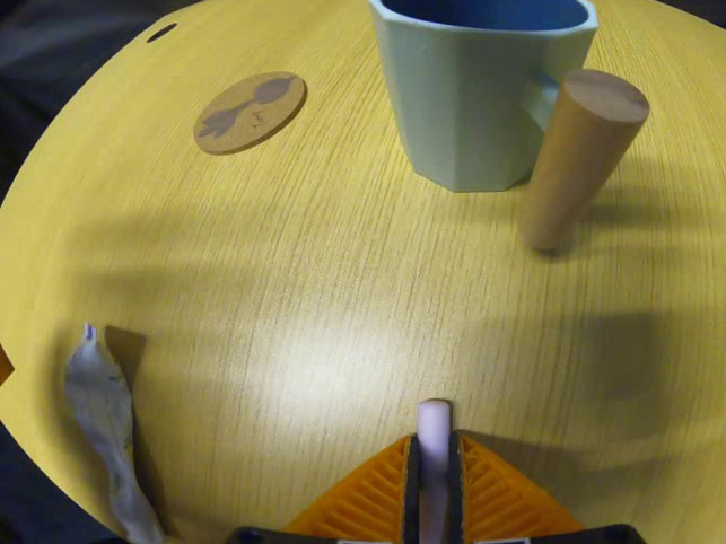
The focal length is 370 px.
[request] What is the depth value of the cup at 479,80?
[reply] 9.1 cm
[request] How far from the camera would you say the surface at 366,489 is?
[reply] 9.5 cm
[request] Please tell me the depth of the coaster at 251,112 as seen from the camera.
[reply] 21.3 cm
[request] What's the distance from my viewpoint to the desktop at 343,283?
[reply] 16.2 cm
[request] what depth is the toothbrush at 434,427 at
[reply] 12.5 cm
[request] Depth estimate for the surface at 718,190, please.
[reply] 12.5 cm
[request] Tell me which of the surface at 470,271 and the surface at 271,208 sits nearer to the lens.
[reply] the surface at 470,271
